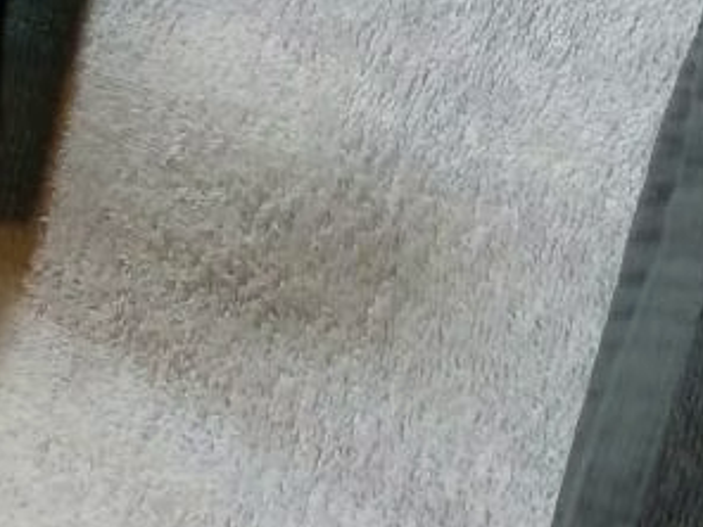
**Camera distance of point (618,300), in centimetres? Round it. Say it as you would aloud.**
Thirty-two centimetres

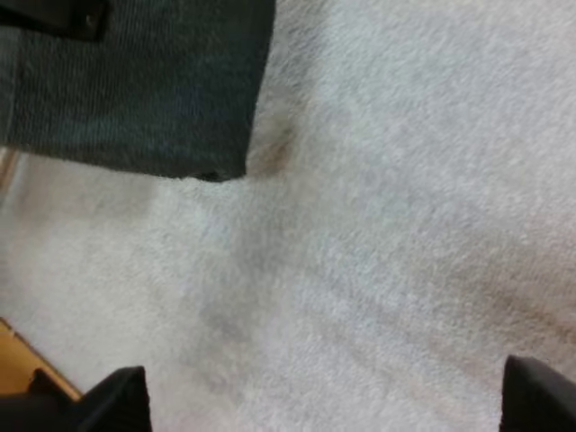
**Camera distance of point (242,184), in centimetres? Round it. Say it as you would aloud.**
Thirty-nine centimetres

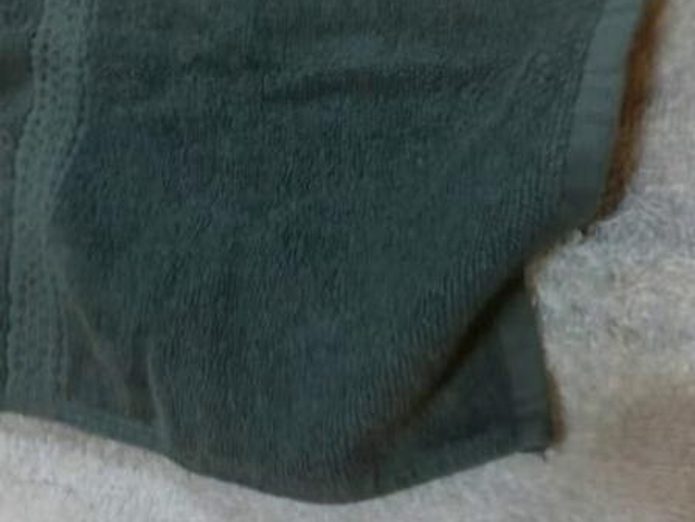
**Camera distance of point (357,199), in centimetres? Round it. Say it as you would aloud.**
Thirty-two centimetres

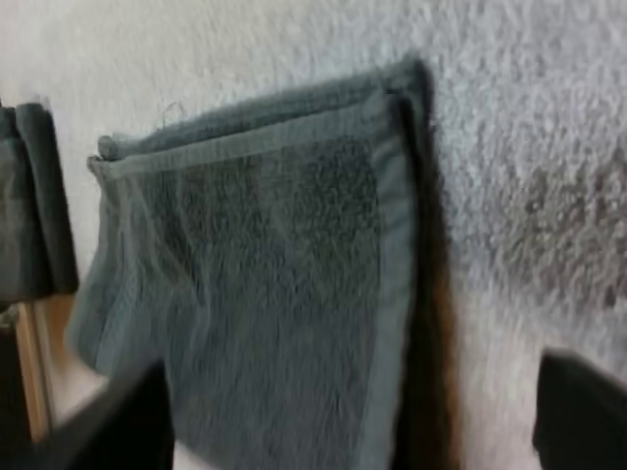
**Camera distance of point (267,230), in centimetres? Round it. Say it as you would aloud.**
Twenty-three centimetres

